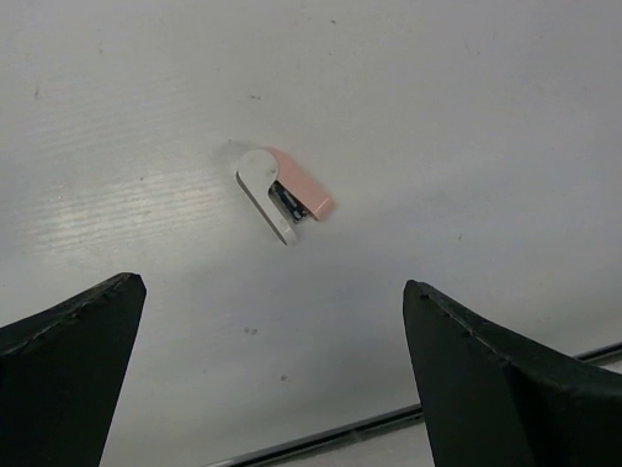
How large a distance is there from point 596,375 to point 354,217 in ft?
0.88

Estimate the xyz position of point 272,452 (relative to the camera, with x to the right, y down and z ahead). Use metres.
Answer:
(-0.027, 0.153, 0.336)

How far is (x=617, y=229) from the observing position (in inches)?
14.86

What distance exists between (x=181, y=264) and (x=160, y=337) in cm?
5.1

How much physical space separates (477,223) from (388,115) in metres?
0.10

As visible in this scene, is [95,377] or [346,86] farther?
[346,86]

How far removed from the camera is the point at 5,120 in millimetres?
303

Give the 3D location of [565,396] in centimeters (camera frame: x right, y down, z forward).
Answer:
(3.3, 2.1, 6.3)

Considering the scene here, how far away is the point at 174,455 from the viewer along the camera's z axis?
324mm

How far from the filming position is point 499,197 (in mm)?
361

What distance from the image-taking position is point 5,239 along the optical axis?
0.30m

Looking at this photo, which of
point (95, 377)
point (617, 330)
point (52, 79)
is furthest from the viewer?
point (617, 330)

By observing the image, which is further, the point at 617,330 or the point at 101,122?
the point at 617,330

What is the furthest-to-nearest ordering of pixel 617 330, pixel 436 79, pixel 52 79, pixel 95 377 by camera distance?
pixel 617 330 > pixel 436 79 > pixel 52 79 > pixel 95 377

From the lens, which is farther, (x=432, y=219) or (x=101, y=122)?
(x=432, y=219)

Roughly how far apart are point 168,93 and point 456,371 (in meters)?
0.28

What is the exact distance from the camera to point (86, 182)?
0.31 metres

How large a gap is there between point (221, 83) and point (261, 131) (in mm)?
42

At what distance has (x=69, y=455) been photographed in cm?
10.1

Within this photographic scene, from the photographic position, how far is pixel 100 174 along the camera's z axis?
313mm

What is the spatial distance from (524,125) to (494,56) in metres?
0.06

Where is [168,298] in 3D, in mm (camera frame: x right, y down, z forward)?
(-96, 44, 322)

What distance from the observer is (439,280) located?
1.161 feet
